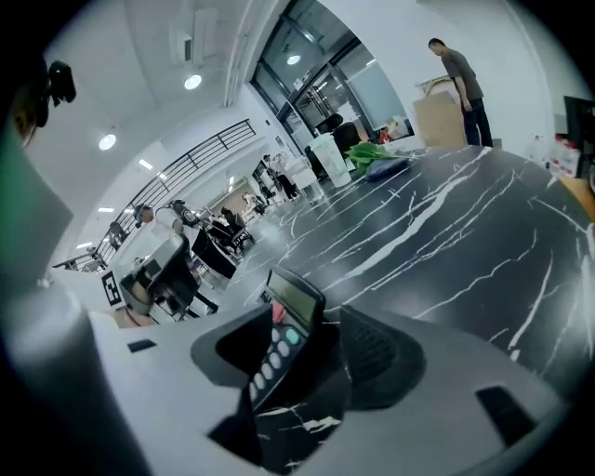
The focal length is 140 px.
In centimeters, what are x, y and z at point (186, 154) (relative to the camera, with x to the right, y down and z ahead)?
(-367.4, -264.4, 339.6)

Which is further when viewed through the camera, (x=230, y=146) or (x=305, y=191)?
(x=230, y=146)

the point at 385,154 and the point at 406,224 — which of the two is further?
the point at 385,154

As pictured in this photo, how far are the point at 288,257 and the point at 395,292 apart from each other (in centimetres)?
21.7

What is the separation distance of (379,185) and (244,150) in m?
5.32

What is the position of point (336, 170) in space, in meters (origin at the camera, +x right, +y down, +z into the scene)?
(0.122, -0.227, 0.448)

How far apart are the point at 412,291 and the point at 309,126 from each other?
4.54 meters

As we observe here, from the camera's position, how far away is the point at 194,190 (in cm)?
380.1

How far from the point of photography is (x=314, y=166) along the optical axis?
13.479 ft

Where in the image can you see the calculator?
[279, 338]

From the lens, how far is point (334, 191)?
1.620 feet

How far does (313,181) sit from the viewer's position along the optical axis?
492 millimetres

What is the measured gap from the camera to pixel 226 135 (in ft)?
12.60

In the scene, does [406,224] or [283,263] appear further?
[283,263]

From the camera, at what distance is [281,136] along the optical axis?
3896mm

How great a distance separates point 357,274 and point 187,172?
5471 millimetres

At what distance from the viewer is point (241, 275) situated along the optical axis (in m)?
0.37

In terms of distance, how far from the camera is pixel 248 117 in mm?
3872
